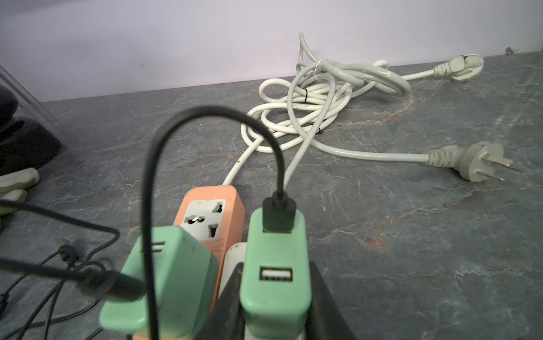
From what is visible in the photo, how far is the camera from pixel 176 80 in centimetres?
45.5

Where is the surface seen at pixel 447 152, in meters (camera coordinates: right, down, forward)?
(0.162, -0.015, 0.175)

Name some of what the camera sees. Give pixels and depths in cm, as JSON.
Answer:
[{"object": "white strip", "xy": [235, 251], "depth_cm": 13.1}, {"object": "green adapter", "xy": [276, 237], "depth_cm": 8.3}]

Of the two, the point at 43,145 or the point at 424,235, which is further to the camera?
the point at 43,145

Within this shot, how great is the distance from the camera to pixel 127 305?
8.3 centimetres

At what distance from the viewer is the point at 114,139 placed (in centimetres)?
32.3

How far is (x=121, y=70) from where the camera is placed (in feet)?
1.494

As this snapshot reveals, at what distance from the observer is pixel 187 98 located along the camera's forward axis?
1.244 ft

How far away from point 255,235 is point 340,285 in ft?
0.308

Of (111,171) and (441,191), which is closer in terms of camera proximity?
(441,191)

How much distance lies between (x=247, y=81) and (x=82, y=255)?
0.347 m

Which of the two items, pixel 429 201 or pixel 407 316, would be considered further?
pixel 429 201

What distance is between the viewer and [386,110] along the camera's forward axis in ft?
0.850

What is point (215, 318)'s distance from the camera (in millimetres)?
63

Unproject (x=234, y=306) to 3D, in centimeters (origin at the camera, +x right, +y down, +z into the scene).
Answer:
(-1.3, 4.5, 7.0)

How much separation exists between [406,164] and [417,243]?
0.080 metres

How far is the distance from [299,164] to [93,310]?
214 millimetres

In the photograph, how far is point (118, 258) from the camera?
0.180 m
